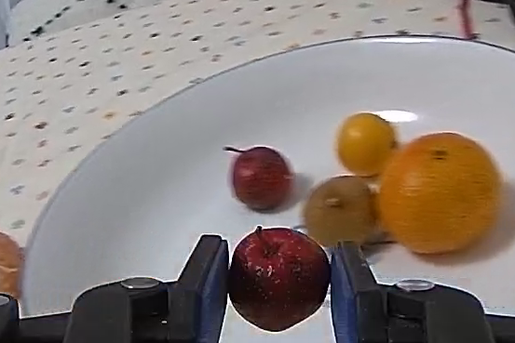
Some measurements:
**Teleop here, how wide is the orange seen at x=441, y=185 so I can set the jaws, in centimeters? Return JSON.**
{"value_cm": 4.0}

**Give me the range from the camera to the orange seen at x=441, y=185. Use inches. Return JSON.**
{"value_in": 8.4}

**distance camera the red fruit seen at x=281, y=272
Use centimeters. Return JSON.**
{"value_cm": 12.3}

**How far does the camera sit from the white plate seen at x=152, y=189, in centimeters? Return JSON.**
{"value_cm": 28.4}

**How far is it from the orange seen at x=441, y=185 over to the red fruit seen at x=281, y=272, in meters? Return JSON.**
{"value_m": 0.102}

